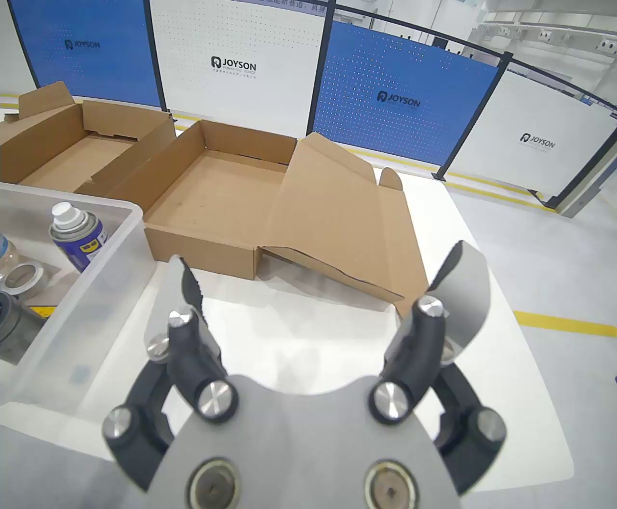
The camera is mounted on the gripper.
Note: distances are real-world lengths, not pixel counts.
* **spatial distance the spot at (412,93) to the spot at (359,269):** 220cm
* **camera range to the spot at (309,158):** 44cm
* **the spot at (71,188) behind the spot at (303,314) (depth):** 7cm
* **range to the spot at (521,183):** 226cm
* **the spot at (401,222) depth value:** 45cm
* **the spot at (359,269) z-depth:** 33cm
